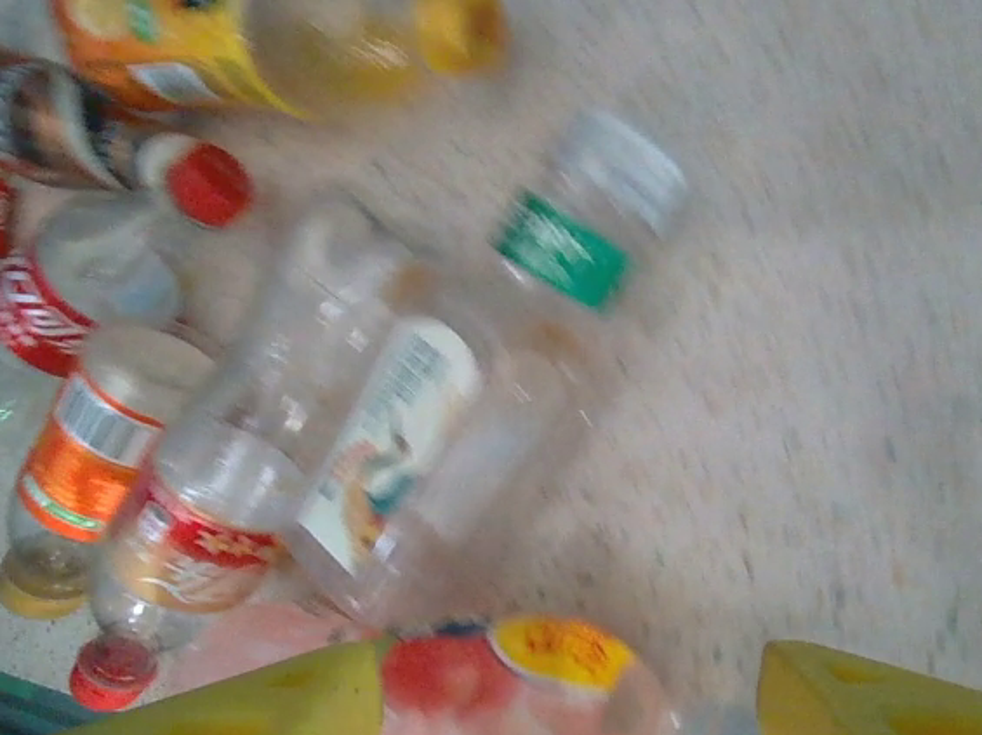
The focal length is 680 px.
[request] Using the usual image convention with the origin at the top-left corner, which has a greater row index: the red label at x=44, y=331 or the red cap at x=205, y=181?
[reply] the red label
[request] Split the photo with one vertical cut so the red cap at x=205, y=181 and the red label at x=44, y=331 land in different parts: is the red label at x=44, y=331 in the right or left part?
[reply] left
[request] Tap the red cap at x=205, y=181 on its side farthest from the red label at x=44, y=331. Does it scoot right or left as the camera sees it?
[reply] left
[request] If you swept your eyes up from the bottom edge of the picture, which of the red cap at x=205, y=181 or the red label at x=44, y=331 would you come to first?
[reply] the red label
